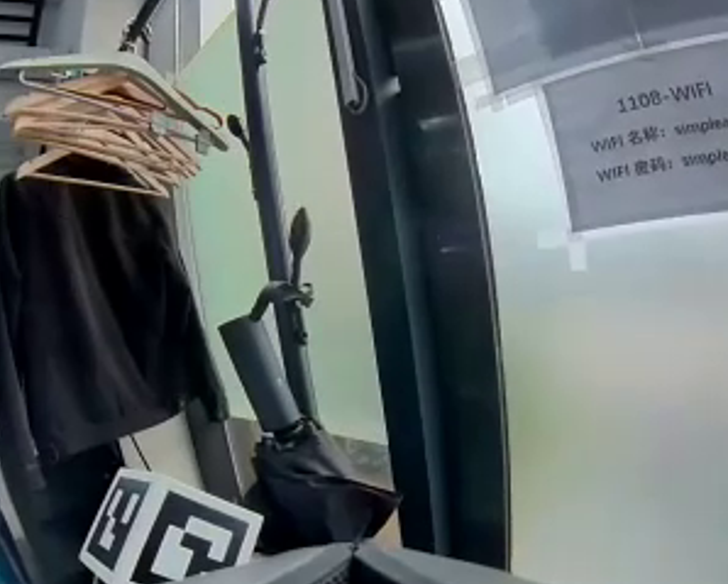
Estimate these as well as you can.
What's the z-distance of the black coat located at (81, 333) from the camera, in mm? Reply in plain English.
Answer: 659 mm or so.
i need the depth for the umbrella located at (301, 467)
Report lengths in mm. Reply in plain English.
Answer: Looks like 229 mm.
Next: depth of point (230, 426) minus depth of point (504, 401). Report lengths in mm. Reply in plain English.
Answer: Around 710 mm deeper.
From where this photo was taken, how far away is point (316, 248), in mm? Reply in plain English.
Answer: Somewhere near 775 mm.
